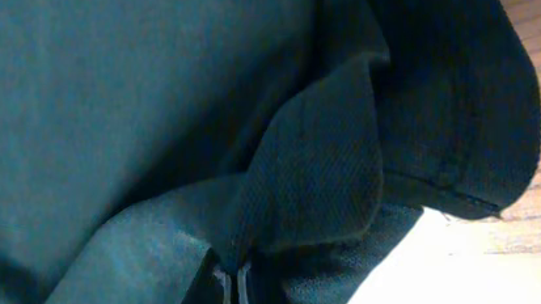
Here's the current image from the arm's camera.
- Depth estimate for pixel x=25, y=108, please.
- 18.5 cm
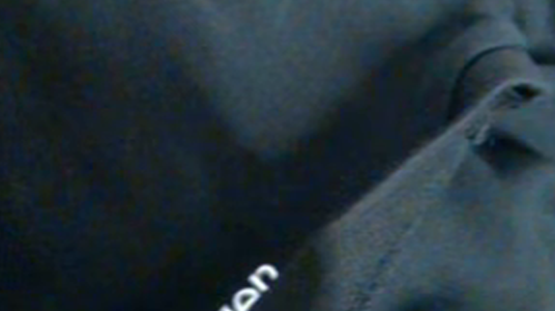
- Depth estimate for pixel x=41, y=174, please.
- 11.9 cm
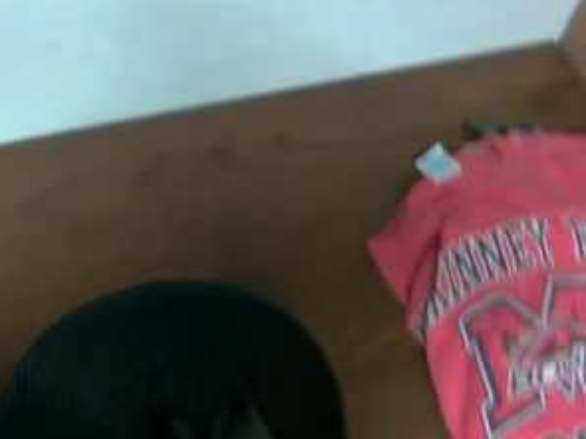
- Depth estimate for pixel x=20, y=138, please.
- 75.4 cm
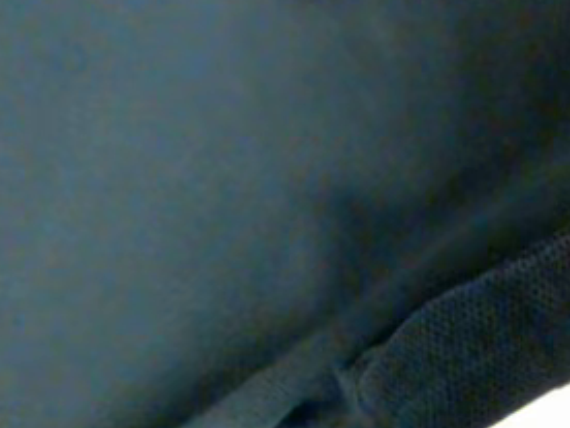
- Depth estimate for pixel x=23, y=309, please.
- 21.5 cm
